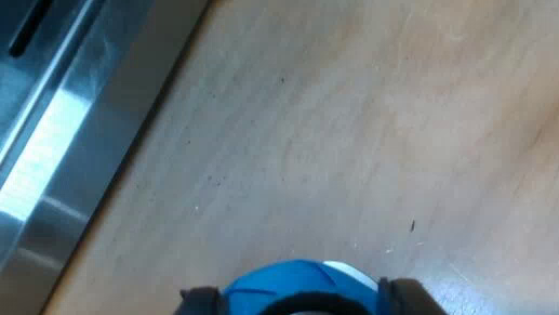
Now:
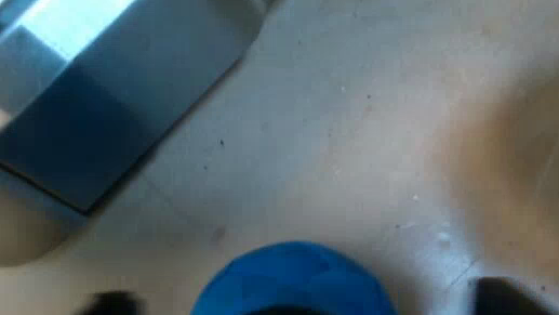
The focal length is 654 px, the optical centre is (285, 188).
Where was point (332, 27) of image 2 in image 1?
out of view
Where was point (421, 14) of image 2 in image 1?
[143, 308]
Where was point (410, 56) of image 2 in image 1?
out of view
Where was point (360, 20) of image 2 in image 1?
out of view
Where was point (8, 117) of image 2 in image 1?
out of view
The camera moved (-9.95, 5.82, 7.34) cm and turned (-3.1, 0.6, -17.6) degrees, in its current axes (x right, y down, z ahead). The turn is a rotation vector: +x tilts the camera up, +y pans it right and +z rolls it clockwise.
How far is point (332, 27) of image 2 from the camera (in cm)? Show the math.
In image 1: out of view, so can't triangulate
Depth: about 17.1 cm
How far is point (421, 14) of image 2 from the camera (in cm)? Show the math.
In image 1: (143, 308)
Lens distortion: small
Without the rotation = (143, 308) rotated by (3.1, -0.6, 17.6) degrees = (113, 223)
Shift in x = 113 - 421 = -308 px
Pixels from centre = 113 - 285 = -172 px
Depth = (focal length * move right - pixels from centre * move ahead) / shift = (654 * (-9.95) - (-172) * 7.34) / (-308) = (-6507.3 - (-1262.48)) / (-308) = -5244.82 / (-308) = 17.0 cm
